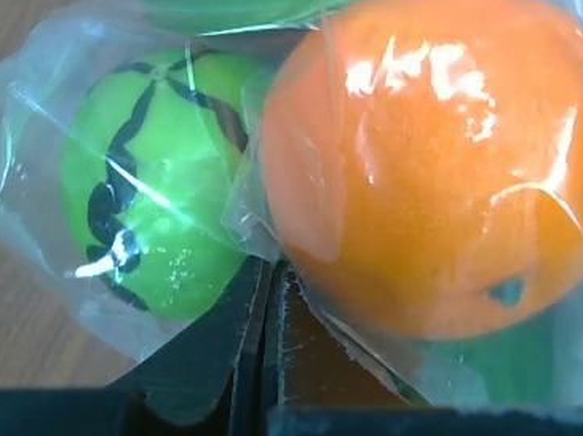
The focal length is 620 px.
Query: What's the camera's distance to the surface at x=572, y=261? No need to be exact. Say it as you would aloud.
Result: twelve centimetres
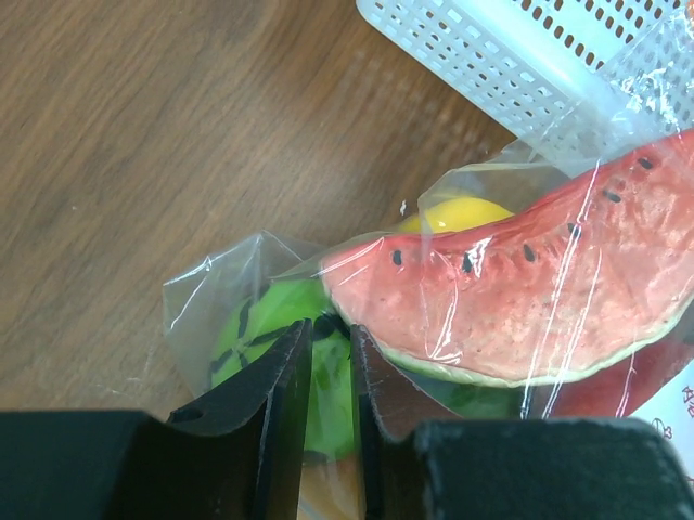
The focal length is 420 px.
Query: What's the camera's distance to the surface at x=632, y=194? No need to be exact. Say it as you would aloud.
Result: fifteen centimetres
